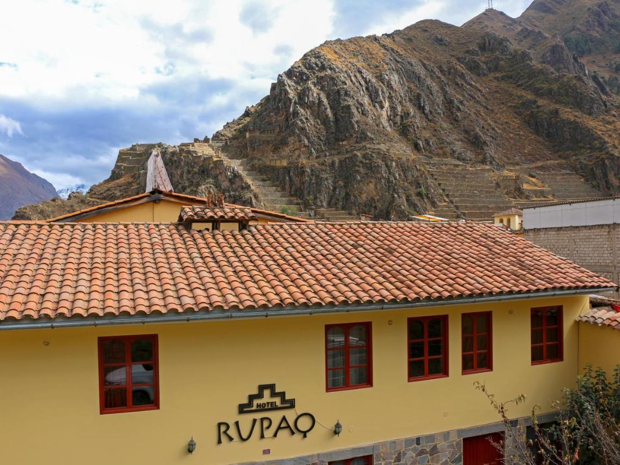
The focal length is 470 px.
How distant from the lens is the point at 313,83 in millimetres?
68670

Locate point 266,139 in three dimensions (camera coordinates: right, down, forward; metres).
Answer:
(-6.22, -13.29, 66.46)

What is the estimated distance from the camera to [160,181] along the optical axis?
1584cm

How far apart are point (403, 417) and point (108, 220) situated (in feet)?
31.4

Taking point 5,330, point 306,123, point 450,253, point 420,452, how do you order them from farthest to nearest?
point 306,123
point 450,253
point 420,452
point 5,330

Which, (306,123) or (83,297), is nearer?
(83,297)

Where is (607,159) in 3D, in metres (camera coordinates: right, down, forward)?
(44.90, -10.97, 72.18)

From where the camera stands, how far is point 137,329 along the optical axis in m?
6.54

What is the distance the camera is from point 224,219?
9140 millimetres

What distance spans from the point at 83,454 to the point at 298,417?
10.1 feet

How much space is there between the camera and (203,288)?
6.78 meters

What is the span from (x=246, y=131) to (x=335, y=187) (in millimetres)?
19419

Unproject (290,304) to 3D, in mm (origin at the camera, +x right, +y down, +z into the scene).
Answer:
(-280, 1020, 6627)

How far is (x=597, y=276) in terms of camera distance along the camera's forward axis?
30.8 feet

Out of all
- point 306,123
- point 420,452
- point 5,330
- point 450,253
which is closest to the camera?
point 5,330

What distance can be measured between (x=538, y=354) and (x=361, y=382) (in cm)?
382

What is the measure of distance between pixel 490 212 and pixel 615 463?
51145 millimetres

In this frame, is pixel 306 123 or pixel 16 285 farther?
pixel 306 123

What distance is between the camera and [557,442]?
909 cm

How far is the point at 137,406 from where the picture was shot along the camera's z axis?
21.7 ft

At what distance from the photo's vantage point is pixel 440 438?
26.7ft

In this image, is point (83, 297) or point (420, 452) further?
point (420, 452)

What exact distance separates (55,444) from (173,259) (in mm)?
3046
